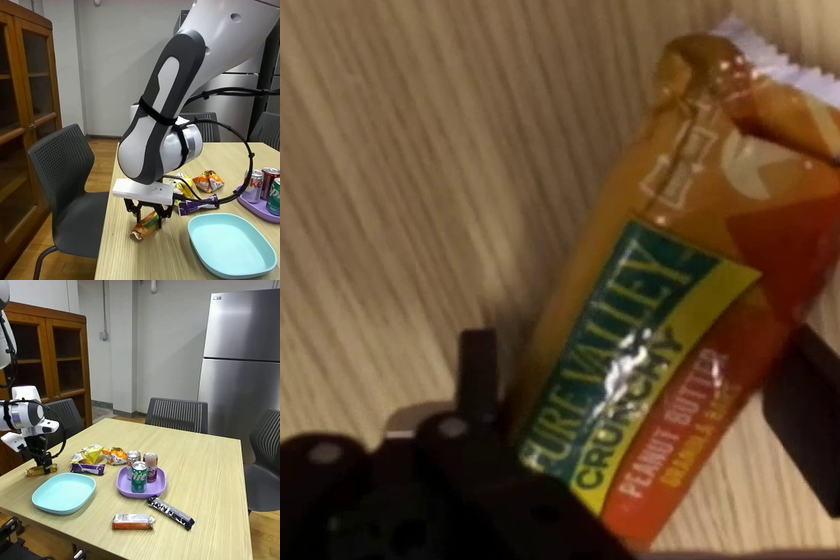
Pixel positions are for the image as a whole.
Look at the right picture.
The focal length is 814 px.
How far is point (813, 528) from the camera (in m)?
0.187
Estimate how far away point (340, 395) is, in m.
0.177
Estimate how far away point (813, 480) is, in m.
0.145
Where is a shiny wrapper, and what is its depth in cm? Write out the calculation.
Location: (693, 262)
Opposite edges: (593, 207), (789, 341)
Span in the image = √((789 - 593)² + (341 - 207)²) = 237 px
Real span ≈ 4.2 cm
Distance = focal length · real span / span in the image = 814 · 4.2 / 237 = 14.4 cm
